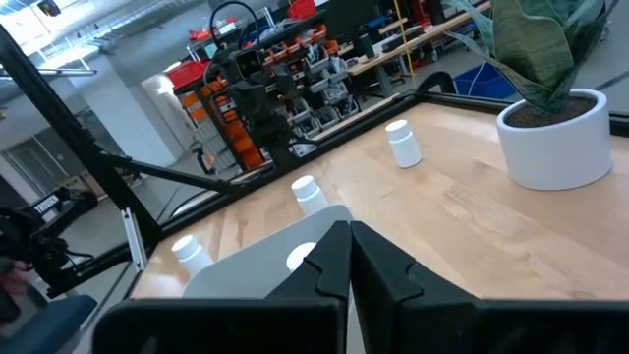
The camera sees the basket at column 257, row 258 at a depth of 1.1ft.
From the lens, the spot at column 424, row 175 is about 1.6ft away.
The range from the camera to the spot at column 346, row 63 is 8.5ft.
The spot at column 332, row 72 appears at a camera distance of 8.2ft.
